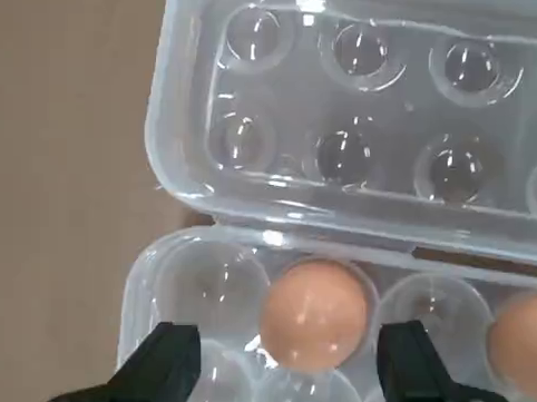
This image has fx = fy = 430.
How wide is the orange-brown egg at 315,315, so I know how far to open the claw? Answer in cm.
Approximately 4.5 centimeters.
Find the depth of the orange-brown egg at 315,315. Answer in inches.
I'd estimate 6.4 inches.
